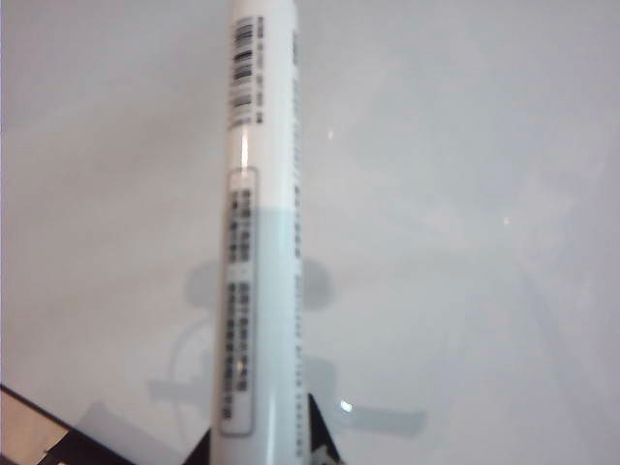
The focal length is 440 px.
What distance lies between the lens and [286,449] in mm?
77

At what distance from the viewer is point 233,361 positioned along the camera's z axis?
0.256ft

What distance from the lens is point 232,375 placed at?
78 millimetres

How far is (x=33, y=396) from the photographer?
544mm

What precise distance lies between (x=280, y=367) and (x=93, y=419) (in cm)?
52.7

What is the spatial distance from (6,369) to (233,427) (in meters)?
0.601

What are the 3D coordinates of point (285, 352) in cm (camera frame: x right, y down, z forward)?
(-0.6, 2.2, 8.1)

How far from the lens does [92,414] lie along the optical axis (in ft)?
1.632

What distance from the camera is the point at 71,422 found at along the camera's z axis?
1.752 ft

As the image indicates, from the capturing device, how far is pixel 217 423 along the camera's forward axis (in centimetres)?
7.7

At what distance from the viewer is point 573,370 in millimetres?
414

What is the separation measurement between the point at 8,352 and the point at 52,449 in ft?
0.420

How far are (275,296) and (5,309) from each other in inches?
21.42

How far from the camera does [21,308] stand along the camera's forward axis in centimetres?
49.6

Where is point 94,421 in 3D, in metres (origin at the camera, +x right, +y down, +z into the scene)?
(-0.253, 0.218, 0.506)

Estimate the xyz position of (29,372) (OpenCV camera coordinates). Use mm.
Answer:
(-334, 165, 515)
